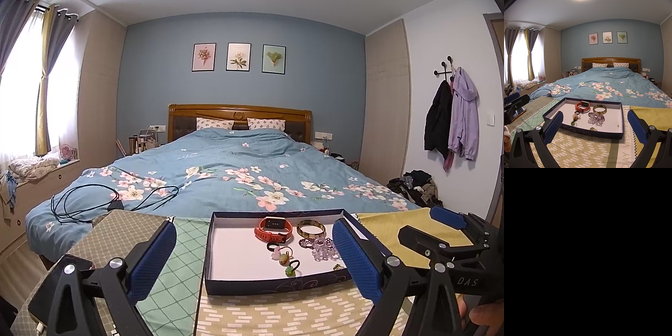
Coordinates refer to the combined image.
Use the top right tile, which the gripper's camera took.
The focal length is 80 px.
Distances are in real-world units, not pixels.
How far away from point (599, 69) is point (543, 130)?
6.686 ft

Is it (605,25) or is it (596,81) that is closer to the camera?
(596,81)

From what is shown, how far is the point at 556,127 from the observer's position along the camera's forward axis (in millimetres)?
83

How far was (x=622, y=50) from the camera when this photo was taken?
79.79 inches

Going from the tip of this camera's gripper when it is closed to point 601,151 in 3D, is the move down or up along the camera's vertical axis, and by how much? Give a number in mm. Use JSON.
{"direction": "down", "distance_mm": 128}

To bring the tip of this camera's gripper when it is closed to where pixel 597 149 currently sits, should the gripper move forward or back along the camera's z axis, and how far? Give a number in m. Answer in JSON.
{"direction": "forward", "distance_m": 0.030}

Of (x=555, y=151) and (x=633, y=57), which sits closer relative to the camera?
(x=555, y=151)

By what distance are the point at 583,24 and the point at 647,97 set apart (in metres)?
2.882

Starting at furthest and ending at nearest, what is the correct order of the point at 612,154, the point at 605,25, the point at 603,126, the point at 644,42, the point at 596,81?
the point at 605,25 → the point at 644,42 → the point at 596,81 → the point at 603,126 → the point at 612,154

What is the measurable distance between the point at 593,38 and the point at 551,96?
2.257 meters

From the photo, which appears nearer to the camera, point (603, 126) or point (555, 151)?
point (555, 151)

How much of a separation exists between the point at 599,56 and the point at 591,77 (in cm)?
139.8

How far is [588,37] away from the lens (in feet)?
7.572

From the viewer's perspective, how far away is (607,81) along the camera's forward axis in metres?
1.022

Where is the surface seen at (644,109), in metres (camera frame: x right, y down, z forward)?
(0.258, 0.113, 0.283)

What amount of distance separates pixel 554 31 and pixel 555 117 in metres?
3.237

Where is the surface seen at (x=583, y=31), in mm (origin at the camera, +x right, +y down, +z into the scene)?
(-189, -1838, 2305)

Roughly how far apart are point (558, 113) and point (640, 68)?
2.464 metres

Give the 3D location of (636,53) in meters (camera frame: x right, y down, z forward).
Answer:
(1.365, -0.923, 1.873)

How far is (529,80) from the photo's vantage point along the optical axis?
2013 millimetres

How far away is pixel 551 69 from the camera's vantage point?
2.516m

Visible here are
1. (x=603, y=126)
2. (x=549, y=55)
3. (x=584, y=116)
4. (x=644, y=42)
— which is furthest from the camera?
(x=549, y=55)

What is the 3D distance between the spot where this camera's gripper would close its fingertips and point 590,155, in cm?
13.3

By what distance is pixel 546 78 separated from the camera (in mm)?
2377

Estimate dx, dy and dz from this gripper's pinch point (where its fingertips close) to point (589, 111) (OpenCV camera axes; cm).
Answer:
(-0.6, 7.6, 21.1)

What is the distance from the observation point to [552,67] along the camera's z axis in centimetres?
254.5

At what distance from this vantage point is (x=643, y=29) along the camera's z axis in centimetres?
153.8
